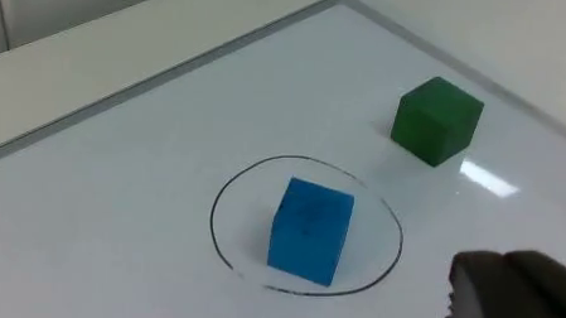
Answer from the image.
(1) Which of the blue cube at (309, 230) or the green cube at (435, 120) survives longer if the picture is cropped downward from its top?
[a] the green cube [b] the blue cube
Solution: [b]
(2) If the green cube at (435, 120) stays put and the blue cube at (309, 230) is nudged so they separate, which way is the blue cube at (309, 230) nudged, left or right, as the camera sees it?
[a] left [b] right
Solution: [a]
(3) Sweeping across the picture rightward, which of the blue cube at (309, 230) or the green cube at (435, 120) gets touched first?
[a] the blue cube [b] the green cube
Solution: [a]
